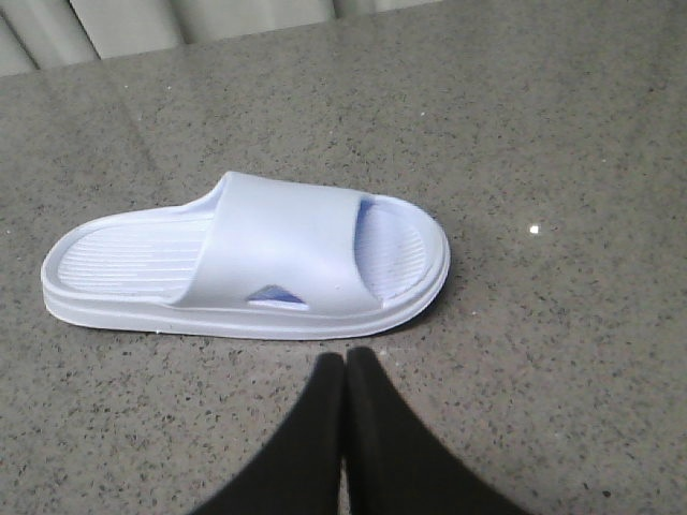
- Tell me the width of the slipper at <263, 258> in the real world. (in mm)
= 91
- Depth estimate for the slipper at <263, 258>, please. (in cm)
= 26.3
